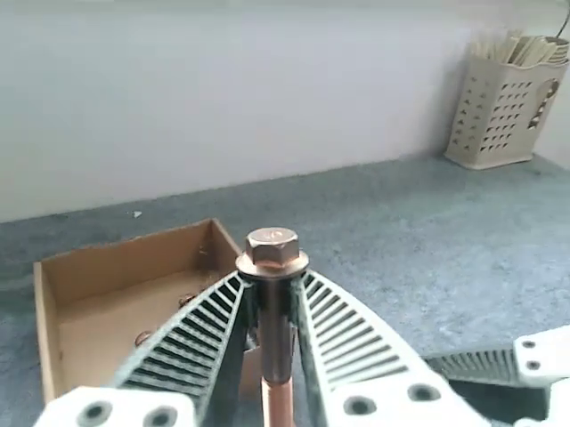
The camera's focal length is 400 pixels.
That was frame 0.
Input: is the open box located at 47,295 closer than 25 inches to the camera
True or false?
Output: true
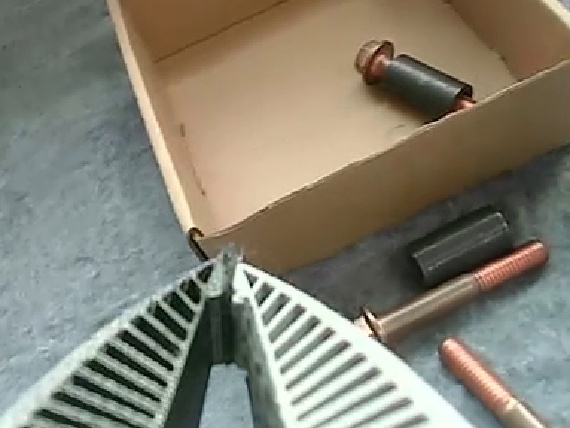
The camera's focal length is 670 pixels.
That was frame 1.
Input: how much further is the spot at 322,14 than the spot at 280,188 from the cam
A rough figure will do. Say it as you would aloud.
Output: two inches
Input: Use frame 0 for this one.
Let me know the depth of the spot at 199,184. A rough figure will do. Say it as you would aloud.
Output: twenty-one inches
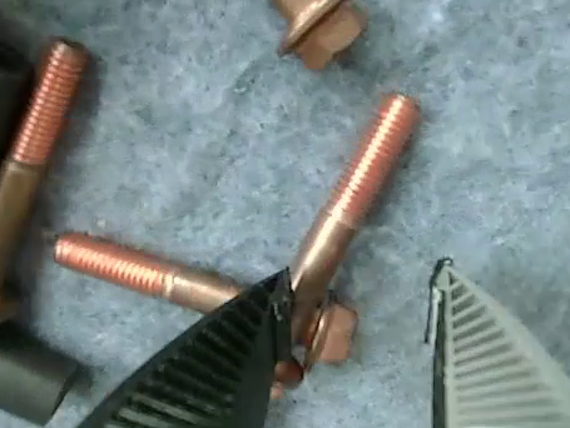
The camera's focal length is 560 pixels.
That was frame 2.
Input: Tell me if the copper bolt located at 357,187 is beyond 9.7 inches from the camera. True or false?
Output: false
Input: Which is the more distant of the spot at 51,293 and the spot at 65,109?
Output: the spot at 51,293
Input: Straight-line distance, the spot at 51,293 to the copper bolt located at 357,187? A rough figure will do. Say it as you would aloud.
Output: three inches
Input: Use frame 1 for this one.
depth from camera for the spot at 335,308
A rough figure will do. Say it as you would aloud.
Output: ten inches
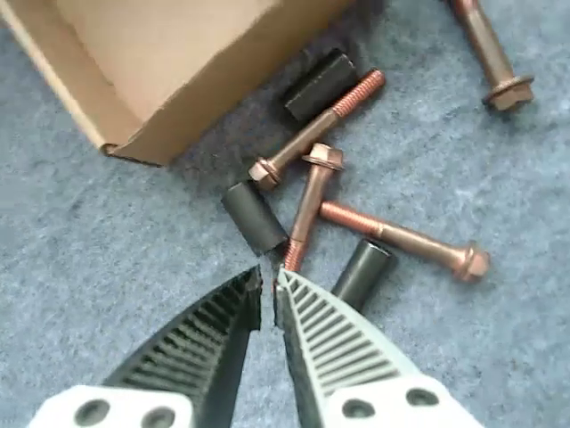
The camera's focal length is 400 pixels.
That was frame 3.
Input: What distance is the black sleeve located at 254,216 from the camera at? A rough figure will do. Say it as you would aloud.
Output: seven inches
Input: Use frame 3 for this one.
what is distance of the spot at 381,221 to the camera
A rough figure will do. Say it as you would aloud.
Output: seven inches
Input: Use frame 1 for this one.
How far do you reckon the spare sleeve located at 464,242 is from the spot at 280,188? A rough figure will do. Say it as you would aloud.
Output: three inches
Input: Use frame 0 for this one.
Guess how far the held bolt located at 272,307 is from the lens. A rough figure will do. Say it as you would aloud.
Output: four inches
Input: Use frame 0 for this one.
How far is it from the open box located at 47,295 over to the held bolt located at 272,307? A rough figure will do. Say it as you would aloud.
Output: eleven inches
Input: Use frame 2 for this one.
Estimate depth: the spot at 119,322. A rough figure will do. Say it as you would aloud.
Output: six inches
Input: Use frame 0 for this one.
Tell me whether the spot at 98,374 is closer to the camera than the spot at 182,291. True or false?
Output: true
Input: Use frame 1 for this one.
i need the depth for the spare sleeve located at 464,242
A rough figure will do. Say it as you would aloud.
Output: nine inches
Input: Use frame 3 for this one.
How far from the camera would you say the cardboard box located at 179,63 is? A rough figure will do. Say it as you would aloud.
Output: eight inches
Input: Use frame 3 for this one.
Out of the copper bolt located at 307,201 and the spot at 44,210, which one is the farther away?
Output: the spot at 44,210
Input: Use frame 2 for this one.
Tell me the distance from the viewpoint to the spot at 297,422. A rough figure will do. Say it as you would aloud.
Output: six inches
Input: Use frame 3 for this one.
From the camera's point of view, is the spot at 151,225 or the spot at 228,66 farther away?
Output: the spot at 151,225
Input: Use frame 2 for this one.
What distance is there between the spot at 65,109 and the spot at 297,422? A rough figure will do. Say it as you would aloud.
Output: four inches
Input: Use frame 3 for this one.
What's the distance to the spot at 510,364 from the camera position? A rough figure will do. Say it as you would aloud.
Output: seven inches
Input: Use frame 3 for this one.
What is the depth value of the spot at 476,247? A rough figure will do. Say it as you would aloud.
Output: seven inches
